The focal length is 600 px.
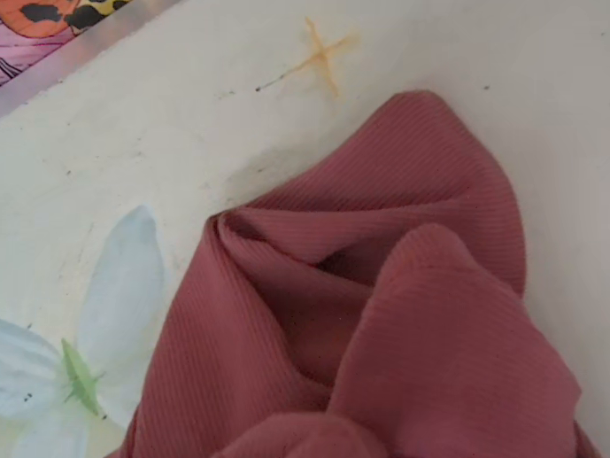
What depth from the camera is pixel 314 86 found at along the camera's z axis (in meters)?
0.215

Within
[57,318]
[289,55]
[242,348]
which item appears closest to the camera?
[242,348]

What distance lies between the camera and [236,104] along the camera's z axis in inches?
8.96

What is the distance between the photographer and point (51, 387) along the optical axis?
0.245 meters

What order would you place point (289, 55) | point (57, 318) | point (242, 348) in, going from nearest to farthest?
point (242, 348) → point (289, 55) → point (57, 318)

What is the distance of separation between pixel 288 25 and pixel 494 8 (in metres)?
0.076

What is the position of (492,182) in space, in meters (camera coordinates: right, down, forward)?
(0.057, -0.013, 0.172)

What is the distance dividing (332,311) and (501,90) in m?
0.087

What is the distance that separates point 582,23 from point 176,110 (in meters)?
0.151

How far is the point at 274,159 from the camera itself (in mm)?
218

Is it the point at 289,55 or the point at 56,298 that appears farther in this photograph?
the point at 56,298

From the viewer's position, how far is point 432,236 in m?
0.146

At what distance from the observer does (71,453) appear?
23.7cm

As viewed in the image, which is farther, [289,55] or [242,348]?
[289,55]

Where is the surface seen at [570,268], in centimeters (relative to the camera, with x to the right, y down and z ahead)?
(8.1, 1.1, 17.4)

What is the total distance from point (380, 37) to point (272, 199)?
0.067m

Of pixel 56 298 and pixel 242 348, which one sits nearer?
pixel 242 348

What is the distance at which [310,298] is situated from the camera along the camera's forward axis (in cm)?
17.9

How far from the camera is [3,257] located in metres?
0.263

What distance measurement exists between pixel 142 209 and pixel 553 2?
0.543 ft

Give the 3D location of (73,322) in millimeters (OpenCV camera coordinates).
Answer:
(-89, 34, 245)

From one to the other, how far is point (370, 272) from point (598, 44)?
0.099 m

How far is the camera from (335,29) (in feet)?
0.705
